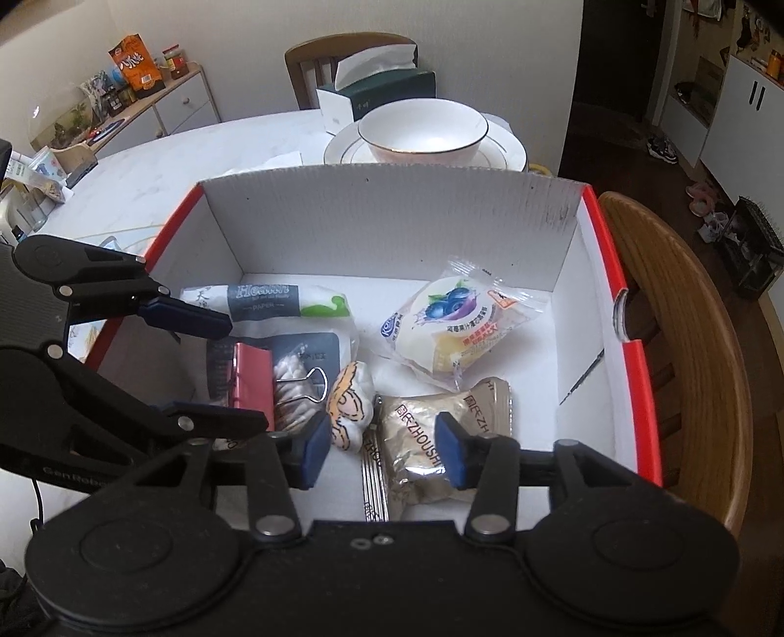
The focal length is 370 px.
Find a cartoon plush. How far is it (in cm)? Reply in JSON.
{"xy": [350, 404], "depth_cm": 19.0}
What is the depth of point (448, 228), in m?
0.245
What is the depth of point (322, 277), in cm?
30.8
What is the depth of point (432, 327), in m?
0.214
